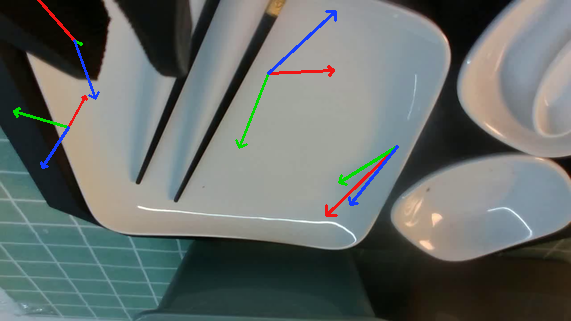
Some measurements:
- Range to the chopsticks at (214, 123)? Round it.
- Approximately 28 cm.
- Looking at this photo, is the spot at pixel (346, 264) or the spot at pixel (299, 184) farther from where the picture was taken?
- It would be the spot at pixel (346, 264).
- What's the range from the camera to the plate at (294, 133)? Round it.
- 29 cm.
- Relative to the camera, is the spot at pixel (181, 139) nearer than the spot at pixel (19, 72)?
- nope
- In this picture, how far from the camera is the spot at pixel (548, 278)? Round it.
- 40 cm or so.
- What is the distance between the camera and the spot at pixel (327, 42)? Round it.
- Estimated at 23 cm.
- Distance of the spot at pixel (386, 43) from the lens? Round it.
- Close to 23 cm.
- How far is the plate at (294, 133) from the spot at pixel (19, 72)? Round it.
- I'd say 17 cm.
